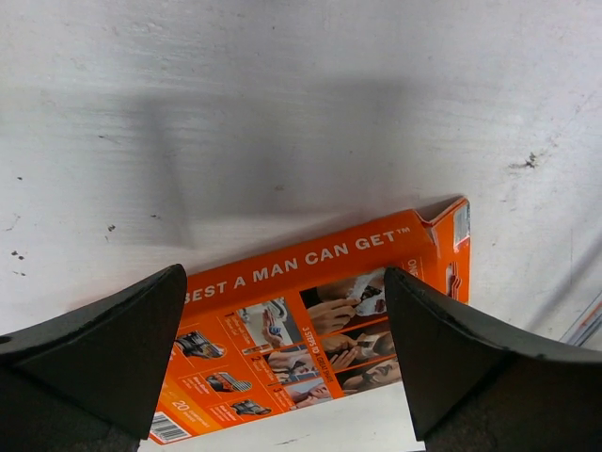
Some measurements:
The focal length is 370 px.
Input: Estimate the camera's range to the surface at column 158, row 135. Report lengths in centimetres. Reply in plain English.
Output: The camera is separated from the surface at column 158, row 135 by 13.3cm.
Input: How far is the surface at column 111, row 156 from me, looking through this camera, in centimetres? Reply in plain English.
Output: From where the picture was taken, the surface at column 111, row 156 is about 13.6cm away.
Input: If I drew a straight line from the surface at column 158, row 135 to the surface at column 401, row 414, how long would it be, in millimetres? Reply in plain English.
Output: Straight-line distance, the surface at column 158, row 135 to the surface at column 401, row 414: 275mm.
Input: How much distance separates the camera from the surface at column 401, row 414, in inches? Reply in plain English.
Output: The range from the camera to the surface at column 401, row 414 is 11.5in.
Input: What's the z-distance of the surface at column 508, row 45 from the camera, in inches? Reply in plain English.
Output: From the lens, the surface at column 508, row 45 is about 5.1in away.
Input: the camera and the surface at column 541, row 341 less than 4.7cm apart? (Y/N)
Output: N
